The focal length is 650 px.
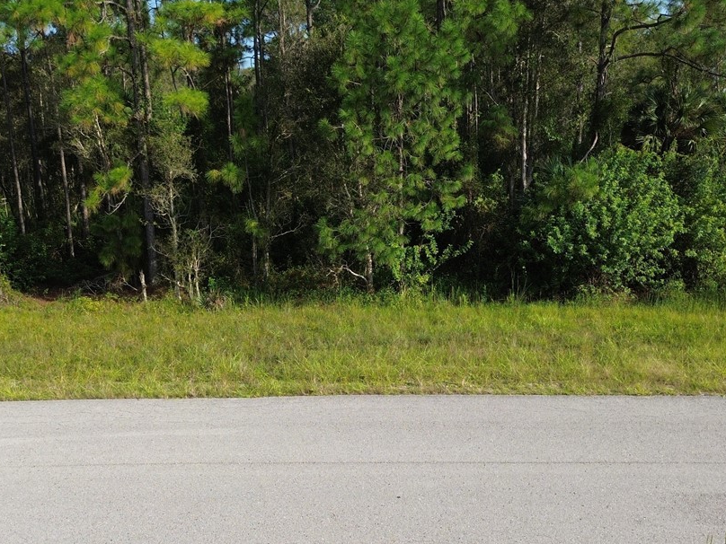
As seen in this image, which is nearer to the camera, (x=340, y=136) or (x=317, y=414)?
(x=317, y=414)

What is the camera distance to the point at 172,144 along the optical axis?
41.4ft

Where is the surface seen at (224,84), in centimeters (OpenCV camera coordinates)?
(-303, -412, 1464)

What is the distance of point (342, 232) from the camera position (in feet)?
38.4

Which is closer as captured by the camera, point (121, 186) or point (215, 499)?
point (215, 499)

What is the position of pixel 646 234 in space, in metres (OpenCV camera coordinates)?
(5.07, -0.67, 11.26)

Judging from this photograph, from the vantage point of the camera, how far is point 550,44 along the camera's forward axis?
538 inches

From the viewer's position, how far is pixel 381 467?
172 inches

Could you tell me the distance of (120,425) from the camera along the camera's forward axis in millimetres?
5325

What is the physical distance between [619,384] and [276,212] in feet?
29.0

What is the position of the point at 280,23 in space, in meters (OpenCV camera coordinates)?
(-1.60, -4.89, 12.99)

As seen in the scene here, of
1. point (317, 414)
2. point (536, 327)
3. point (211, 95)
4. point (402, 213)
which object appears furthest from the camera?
point (211, 95)

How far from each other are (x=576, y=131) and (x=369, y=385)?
11562 mm

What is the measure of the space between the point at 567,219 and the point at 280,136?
5770 mm

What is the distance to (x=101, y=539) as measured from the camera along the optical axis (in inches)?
144

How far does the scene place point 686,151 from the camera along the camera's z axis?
13672mm

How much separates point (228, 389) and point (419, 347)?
246 centimetres

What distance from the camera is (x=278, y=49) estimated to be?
13056 millimetres

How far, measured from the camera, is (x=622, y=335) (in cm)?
811

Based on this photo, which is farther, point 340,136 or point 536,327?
point 340,136

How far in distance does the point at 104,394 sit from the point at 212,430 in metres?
1.56

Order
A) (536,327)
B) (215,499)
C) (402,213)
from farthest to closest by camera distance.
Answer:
(402,213), (536,327), (215,499)

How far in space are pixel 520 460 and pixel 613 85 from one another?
13508 mm
